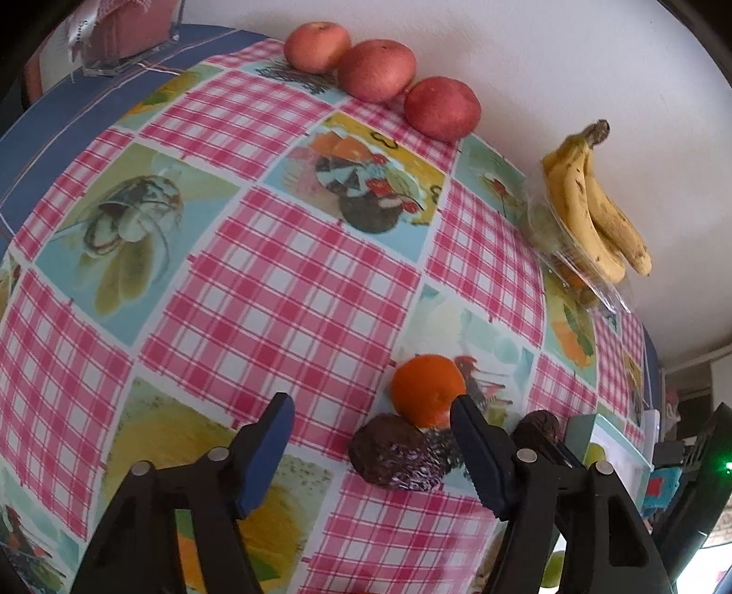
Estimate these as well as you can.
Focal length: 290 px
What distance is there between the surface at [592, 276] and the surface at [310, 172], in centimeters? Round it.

27 cm

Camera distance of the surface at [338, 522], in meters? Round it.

0.11 m

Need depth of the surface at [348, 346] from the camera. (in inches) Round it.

6 in

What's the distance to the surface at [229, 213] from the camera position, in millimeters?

151 mm

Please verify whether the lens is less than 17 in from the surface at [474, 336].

Yes

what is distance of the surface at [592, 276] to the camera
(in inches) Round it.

9 in

